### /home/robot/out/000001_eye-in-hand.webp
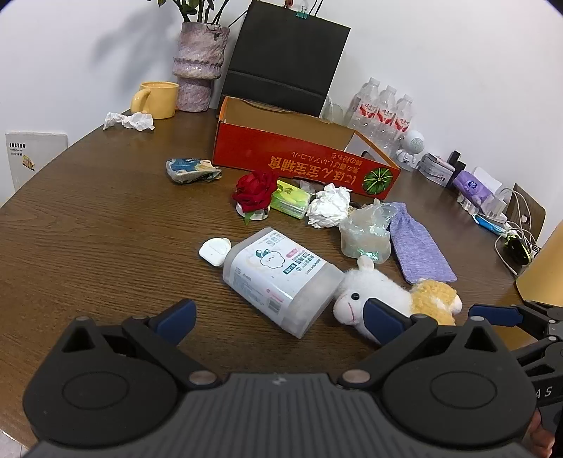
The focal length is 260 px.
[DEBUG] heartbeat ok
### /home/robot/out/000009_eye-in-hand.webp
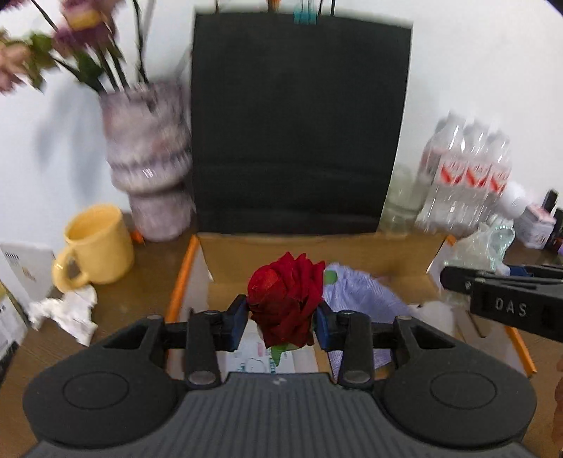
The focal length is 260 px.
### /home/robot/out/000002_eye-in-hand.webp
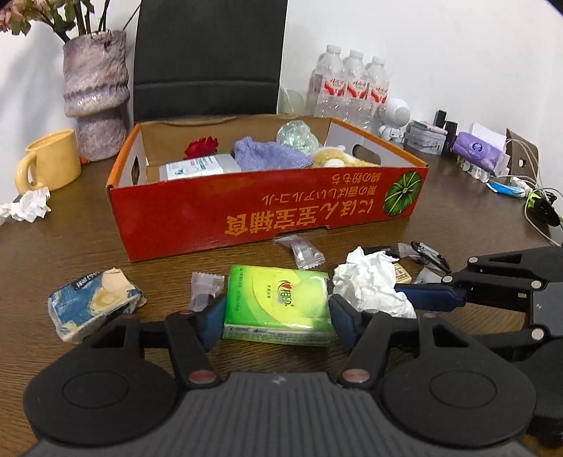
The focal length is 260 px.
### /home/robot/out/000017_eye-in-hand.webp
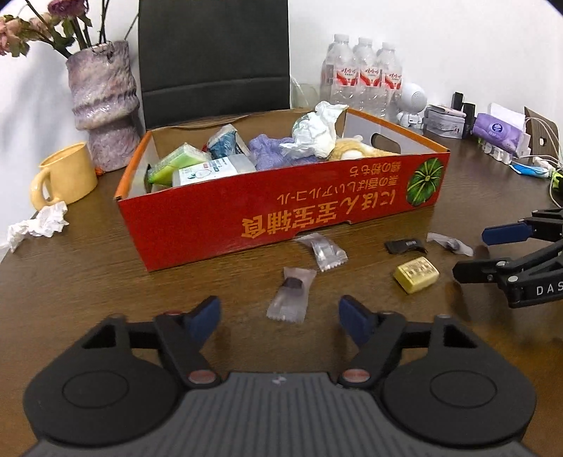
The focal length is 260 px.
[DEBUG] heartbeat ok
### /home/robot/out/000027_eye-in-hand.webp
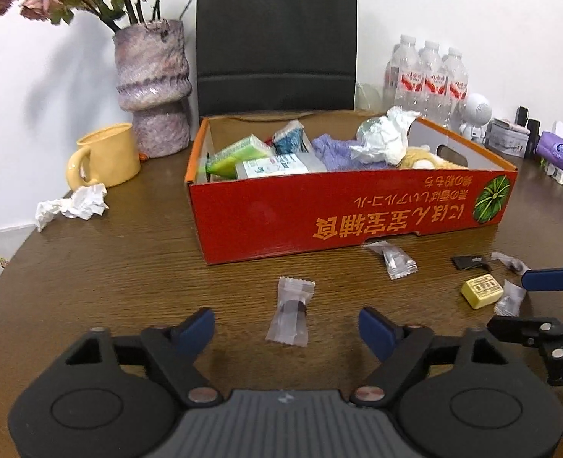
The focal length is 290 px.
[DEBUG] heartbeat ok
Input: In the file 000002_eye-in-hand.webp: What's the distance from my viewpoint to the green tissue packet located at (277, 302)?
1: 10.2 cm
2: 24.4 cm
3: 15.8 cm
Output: 3
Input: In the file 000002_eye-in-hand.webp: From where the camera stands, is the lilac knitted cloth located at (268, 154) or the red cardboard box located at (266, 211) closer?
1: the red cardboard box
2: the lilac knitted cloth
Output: 1
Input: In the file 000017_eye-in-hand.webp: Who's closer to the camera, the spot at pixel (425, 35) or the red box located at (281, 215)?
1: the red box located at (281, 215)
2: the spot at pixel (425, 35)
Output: 1
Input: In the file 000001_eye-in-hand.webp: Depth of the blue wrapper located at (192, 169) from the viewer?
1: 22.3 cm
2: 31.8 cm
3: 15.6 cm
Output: 2
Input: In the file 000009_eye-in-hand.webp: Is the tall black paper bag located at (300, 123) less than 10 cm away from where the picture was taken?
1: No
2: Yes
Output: 1
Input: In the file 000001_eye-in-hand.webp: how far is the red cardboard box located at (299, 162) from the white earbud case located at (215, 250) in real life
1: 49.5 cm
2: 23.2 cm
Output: 2
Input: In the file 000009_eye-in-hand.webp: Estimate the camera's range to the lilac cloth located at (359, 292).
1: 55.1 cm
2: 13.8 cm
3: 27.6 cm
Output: 3
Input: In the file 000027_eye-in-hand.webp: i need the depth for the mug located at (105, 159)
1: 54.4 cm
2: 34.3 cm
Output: 2
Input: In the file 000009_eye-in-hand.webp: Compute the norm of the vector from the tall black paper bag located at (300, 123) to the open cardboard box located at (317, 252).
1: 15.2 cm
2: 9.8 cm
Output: 1
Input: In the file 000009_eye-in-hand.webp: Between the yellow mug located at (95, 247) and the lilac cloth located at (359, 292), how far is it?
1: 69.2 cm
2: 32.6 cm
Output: 2
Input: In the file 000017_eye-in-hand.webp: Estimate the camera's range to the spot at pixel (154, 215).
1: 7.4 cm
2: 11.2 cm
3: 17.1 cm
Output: 3
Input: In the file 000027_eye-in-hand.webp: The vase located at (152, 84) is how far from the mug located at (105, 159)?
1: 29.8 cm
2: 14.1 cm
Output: 2
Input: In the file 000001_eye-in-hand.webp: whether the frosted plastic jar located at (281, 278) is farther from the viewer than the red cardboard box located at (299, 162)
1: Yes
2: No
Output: 2
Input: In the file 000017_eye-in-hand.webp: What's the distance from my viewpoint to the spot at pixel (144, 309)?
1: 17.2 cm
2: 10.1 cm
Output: 1
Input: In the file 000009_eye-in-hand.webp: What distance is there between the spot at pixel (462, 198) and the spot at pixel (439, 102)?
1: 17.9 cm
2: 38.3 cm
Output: 1
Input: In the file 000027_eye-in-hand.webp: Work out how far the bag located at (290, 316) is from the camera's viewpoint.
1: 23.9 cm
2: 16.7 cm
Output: 2
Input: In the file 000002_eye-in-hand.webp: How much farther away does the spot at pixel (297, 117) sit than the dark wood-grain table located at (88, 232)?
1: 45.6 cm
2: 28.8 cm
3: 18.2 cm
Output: 3
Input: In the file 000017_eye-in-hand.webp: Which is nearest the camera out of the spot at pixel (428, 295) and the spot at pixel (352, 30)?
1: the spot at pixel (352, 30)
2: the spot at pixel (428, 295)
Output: 2
